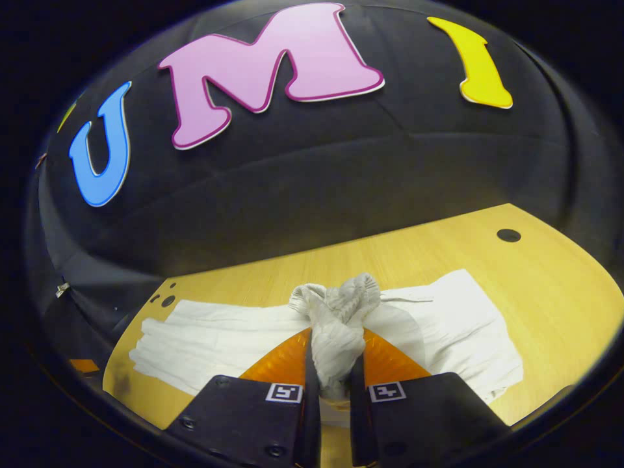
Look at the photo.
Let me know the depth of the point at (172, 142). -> Close to 0.319 m.
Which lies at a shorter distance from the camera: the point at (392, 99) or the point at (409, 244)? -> The point at (392, 99) is nearer.
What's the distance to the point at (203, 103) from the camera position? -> Close to 0.274 m.
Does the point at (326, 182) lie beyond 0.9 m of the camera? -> no
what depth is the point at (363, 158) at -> The camera is 0.364 m from the point at (363, 158).
